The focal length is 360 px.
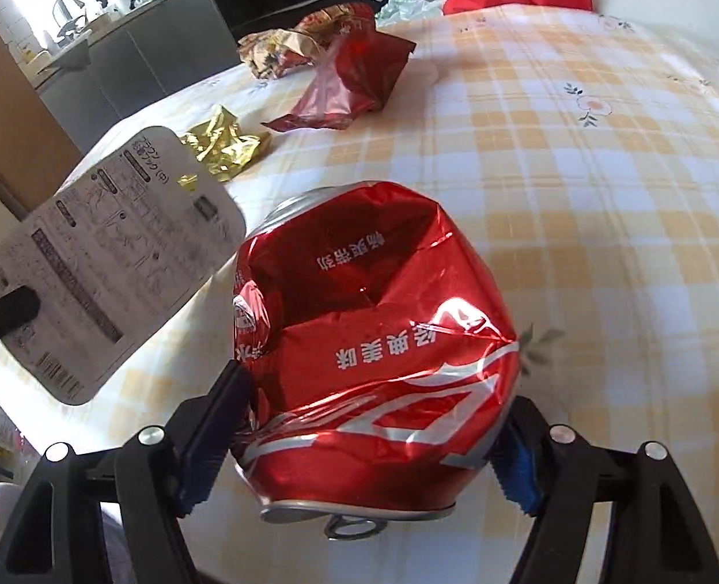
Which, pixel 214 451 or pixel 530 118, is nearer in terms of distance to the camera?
pixel 214 451

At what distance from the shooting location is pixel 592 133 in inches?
7.32

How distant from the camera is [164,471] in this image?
66 millimetres

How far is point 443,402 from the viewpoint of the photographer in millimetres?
74

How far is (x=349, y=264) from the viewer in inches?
3.88

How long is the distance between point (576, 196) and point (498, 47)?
9.22 inches

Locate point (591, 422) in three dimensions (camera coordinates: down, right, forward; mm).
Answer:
(52, 89, 109)

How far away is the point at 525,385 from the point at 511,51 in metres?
0.326

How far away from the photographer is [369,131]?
246 millimetres

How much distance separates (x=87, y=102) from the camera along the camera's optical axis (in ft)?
3.342

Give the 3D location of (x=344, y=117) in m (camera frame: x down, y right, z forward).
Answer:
(-0.127, -0.011, 0.237)

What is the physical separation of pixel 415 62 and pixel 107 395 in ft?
1.280

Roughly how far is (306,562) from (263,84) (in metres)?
0.462

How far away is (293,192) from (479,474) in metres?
0.199

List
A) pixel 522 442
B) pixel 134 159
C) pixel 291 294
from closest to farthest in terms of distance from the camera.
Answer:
pixel 522 442
pixel 291 294
pixel 134 159

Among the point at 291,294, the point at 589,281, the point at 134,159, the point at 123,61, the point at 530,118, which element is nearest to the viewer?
the point at 291,294

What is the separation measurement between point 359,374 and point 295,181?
0.184m

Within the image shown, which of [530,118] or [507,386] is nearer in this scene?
[507,386]

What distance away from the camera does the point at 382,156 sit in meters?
0.224

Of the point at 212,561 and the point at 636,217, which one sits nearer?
the point at 212,561

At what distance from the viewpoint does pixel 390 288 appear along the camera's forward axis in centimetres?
9.4

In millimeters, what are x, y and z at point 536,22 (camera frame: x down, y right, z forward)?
(-335, 225, 308)

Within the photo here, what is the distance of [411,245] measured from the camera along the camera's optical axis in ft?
0.322
